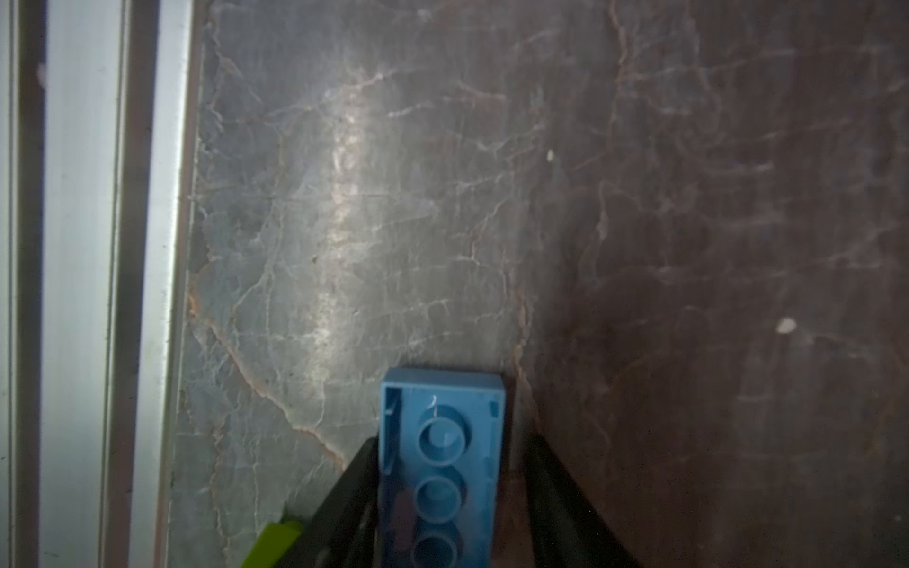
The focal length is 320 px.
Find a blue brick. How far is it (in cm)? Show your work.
Location: (443, 409)
Edge pixels: (379, 467), (498, 473)
Apparent size = √((498 − 379)² + (473 − 467)²) = 119 px
Actual size ≈ 3.1 cm
Distance from the camera = focal length × actual size / apparent size = 320 × 3.1 / 119 = 8.3 cm
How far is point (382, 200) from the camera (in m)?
0.09
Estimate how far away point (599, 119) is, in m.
0.09
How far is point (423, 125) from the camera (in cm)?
8.6
